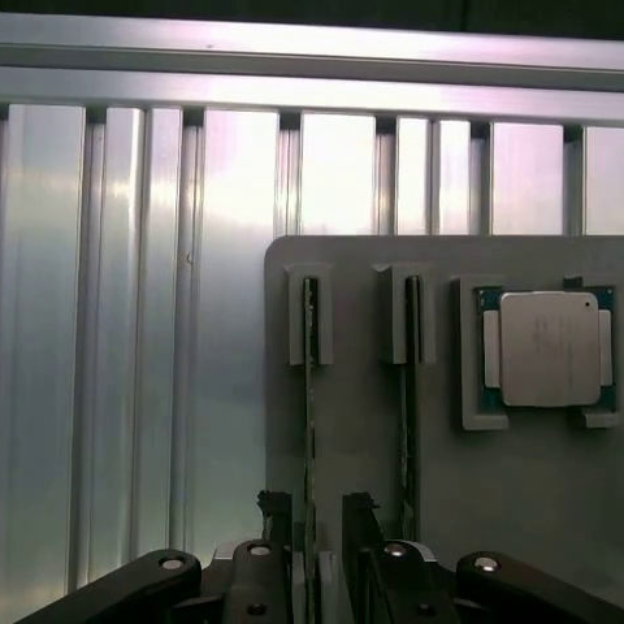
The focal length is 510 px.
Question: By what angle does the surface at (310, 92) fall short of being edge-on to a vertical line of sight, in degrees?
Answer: 90

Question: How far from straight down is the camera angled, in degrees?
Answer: 5

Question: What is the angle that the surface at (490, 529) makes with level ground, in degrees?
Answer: 1

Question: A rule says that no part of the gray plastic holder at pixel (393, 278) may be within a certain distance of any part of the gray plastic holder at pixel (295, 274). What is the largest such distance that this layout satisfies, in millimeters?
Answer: 19

